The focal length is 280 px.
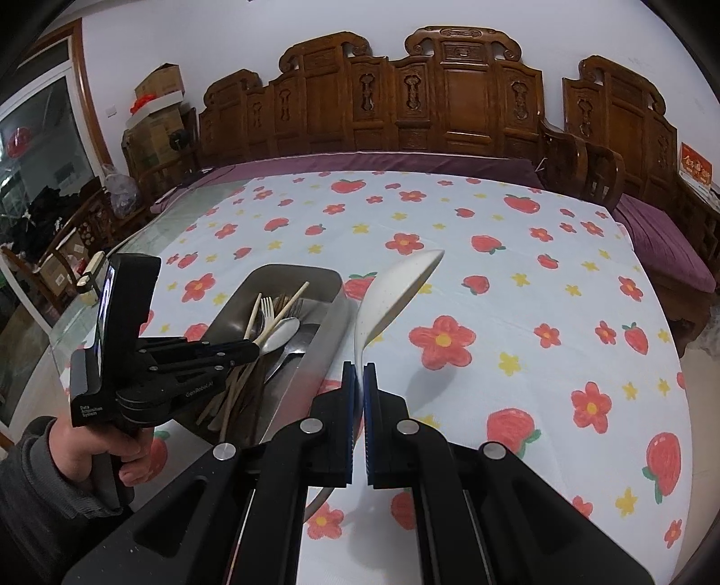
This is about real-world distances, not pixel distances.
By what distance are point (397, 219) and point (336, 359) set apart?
11.07 inches

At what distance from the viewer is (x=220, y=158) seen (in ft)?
5.071

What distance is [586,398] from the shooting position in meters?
0.195

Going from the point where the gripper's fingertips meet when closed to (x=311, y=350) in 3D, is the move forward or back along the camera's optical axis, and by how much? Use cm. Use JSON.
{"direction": "forward", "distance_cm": 10.1}

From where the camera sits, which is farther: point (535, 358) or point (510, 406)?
point (535, 358)

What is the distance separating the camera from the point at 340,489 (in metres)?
0.188

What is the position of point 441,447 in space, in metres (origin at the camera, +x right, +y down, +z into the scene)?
(0.023, 0.040, 0.068)

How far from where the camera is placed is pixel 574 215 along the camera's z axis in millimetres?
421

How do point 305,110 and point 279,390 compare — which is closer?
point 279,390

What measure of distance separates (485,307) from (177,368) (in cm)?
31.2

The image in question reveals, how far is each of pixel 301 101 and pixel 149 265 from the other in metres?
1.494

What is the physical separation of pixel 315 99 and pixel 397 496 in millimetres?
1568

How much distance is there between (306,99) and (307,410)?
1.508 m

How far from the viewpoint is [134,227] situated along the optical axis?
4.422 ft

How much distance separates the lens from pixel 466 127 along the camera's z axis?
0.961 meters

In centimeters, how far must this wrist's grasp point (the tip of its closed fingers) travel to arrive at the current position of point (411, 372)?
14.1

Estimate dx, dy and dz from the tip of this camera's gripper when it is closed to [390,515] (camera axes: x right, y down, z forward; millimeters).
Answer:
(24, 127, 39)

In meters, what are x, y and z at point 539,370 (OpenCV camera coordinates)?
(0.183, 0.067, 0.231)

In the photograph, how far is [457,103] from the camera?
36.18 inches

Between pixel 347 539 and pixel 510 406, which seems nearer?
pixel 347 539

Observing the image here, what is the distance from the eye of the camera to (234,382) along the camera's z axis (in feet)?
0.830

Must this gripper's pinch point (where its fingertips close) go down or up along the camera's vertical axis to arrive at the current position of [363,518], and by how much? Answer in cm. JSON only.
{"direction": "down", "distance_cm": 13.1}

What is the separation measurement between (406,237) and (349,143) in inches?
41.72

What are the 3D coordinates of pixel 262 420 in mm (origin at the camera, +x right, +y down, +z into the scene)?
(-92, 112, 238)

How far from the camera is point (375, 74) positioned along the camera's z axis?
3.192ft

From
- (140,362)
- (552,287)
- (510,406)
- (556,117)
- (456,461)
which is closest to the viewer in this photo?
(456,461)

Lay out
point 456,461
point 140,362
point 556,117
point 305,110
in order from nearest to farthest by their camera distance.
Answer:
1. point 456,461
2. point 140,362
3. point 556,117
4. point 305,110
